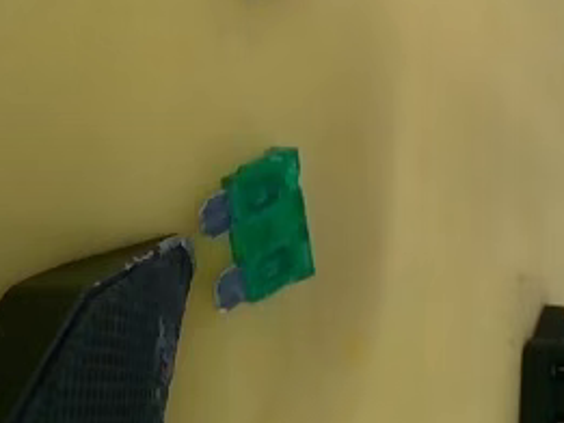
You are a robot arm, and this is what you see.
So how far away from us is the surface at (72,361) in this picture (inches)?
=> 2.7 in.
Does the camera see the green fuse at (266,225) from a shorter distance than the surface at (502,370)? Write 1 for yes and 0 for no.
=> 1
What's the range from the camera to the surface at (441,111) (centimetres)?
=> 17.8 cm.
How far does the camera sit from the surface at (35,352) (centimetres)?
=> 6.9 cm.
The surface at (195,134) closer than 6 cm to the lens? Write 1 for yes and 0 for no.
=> 0
